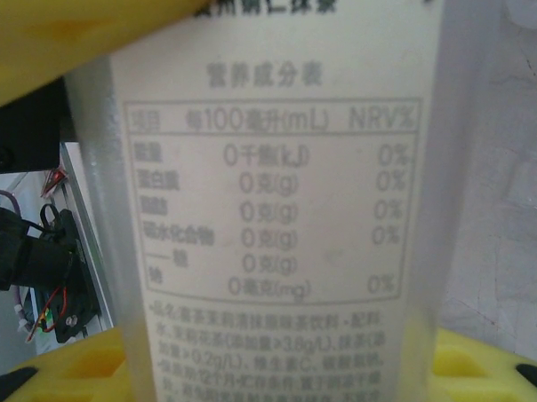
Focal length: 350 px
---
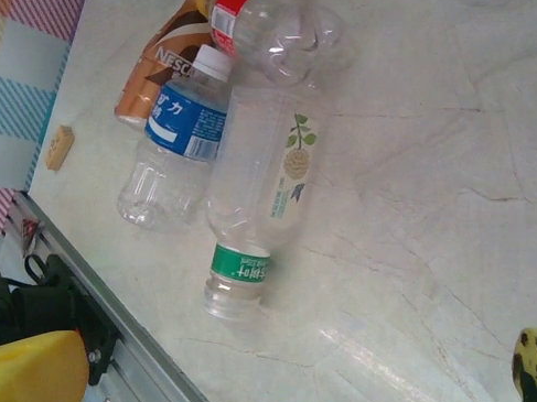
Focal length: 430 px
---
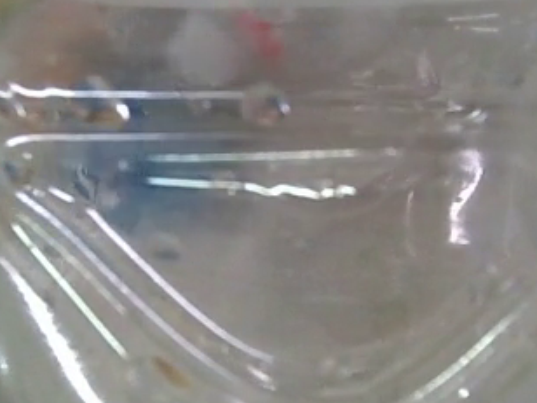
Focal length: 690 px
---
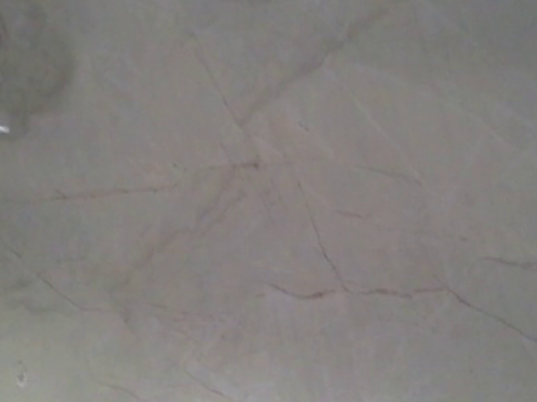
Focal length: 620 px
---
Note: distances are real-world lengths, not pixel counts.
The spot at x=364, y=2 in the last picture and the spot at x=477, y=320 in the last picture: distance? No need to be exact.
11 cm.
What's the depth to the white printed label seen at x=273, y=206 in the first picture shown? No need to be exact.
5 cm.
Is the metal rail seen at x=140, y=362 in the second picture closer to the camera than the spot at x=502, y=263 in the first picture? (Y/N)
N.
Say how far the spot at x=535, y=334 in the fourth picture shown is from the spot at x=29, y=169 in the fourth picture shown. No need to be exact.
22 cm.
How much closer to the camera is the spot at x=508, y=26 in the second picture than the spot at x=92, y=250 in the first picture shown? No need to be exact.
24 cm.
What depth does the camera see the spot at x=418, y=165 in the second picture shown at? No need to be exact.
26 cm.
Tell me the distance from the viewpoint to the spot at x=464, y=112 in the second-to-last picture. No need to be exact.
17 cm.
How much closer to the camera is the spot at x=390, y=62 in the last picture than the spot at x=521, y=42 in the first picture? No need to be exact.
6 cm.
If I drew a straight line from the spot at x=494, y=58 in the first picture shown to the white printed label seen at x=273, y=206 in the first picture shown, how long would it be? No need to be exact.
32 cm.
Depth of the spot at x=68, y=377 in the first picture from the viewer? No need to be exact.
6 cm.
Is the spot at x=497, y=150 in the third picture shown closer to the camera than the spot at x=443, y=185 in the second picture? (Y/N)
Y.
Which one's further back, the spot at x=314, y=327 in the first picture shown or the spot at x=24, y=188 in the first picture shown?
The spot at x=24, y=188 in the first picture shown.
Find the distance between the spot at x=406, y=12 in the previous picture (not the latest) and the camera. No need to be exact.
18 cm.
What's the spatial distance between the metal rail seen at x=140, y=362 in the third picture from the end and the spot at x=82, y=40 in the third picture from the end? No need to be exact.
47 cm.
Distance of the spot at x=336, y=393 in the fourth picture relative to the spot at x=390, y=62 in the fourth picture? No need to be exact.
12 cm.
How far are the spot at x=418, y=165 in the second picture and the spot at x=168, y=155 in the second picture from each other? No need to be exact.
20 cm.
